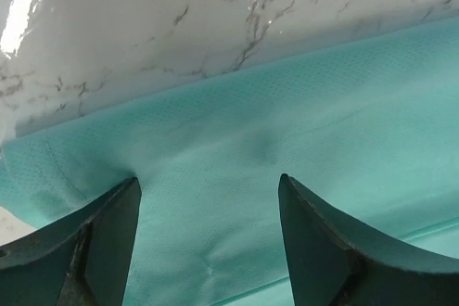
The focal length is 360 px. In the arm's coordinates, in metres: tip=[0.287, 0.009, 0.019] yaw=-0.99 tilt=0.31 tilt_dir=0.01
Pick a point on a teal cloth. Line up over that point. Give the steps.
Teal cloth: at (386, 123)
Where the gripper would land: (204, 174)
Offset right in the picture ≈ 0.079 m
Offset up in the picture ≈ 0.017 m
Picture right, in the arm's axes = (cos(yaw), sin(yaw)) = (cos(-0.99), sin(-0.99)) = (0.549, -0.836)
Picture up, in the arm's axes = (-sin(yaw), cos(yaw)) = (0.836, 0.549)
Move = offset right × picture right + offset up × picture up = 0.079 × (0.549, -0.836) + 0.017 × (0.836, 0.549) = (0.058, -0.057) m
Target = tip + move = (0.287, 0.009) + (0.058, -0.057) = (0.345, -0.048) m
Length of the move = √(0.058² + (-0.057)²) = 0.081 m
Lined up already (within 0.02 m)? 0.081 ≥ 0.02, so no
